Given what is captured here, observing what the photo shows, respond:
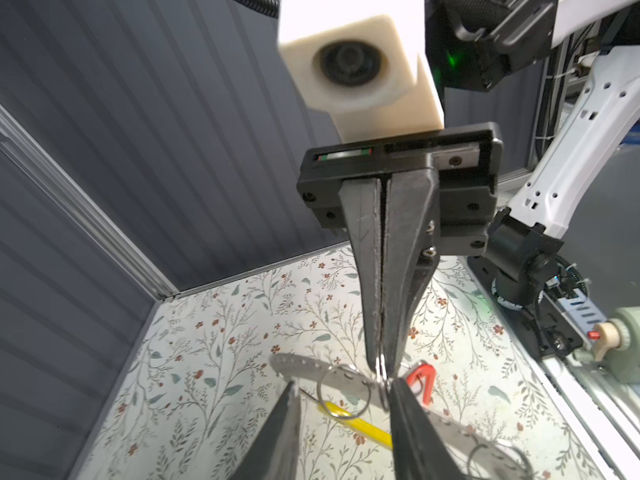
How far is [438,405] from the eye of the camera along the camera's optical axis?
0.353 metres

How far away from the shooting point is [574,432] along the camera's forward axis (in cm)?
28.6

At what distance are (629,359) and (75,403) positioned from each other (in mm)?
841

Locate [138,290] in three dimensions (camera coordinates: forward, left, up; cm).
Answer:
(72.2, 45.1, -11.9)

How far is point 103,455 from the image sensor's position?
0.472m

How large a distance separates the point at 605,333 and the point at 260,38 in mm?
627

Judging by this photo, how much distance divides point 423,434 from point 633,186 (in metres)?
0.765

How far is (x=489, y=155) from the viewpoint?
12.1 cm

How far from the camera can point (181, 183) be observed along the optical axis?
0.613 metres

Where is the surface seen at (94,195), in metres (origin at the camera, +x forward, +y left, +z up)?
(0.624, 0.478, 0.089)

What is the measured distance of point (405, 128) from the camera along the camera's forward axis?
0.132 meters

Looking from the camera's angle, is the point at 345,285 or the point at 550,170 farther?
the point at 345,285

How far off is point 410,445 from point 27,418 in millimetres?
655

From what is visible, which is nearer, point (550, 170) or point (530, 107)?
point (550, 170)

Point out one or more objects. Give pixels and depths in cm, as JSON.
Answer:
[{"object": "orange-red tagged key", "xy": [429, 372], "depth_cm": 37.8}]

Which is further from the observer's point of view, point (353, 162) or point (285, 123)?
point (285, 123)

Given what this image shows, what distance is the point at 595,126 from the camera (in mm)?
268

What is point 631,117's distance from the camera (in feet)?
0.840
